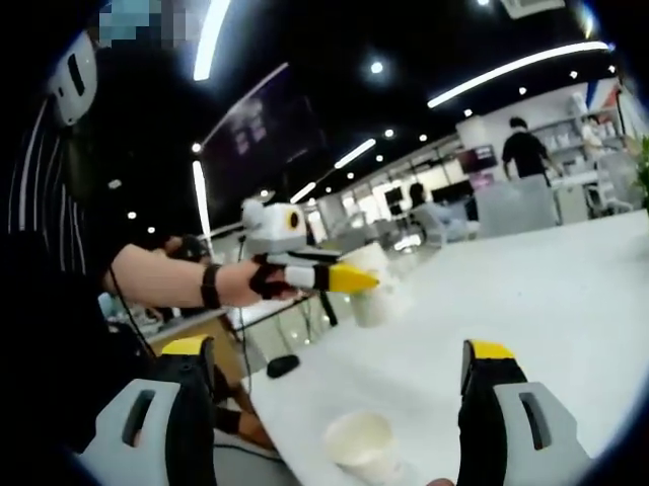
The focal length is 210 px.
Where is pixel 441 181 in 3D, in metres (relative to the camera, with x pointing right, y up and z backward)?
(2.681, 1.654, -4.822)

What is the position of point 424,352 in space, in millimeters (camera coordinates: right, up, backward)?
(184, -220, -382)

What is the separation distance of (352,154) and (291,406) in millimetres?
4806

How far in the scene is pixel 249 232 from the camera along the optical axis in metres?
0.275

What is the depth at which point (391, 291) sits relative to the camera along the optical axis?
0.221 metres

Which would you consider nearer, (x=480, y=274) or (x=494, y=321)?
(x=494, y=321)

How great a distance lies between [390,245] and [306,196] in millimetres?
2459

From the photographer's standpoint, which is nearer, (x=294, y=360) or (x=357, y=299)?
(x=357, y=299)

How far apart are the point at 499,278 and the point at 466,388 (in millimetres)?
632

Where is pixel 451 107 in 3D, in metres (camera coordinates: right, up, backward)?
(2.396, 2.881, -3.285)

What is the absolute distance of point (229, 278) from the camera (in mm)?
271

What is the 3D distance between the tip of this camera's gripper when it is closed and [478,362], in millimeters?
79

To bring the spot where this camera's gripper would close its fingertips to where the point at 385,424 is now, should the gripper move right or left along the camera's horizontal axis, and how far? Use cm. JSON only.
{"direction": "right", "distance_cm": 3.8}

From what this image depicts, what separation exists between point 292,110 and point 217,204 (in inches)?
20.11

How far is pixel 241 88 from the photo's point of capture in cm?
172.0

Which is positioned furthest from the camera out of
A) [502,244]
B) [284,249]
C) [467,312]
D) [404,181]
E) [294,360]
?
[404,181]

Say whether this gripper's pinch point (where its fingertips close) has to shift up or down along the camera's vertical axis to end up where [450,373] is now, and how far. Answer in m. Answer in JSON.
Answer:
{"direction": "down", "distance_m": 0.166}

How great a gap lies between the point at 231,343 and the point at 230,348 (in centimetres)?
6.7

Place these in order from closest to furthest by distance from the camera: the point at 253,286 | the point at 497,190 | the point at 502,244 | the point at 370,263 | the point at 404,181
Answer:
the point at 370,263 < the point at 253,286 < the point at 502,244 < the point at 497,190 < the point at 404,181

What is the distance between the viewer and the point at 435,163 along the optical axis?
4853 millimetres

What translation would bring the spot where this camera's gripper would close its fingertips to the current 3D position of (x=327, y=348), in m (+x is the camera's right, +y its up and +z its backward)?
(-0.035, -0.227, -0.421)

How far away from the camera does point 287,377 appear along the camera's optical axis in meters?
0.453

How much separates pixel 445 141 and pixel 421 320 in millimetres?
5662

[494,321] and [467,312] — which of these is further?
[467,312]

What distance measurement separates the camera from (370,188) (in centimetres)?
526.3

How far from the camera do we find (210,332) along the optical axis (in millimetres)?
1475

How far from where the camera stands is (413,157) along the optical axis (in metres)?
5.108
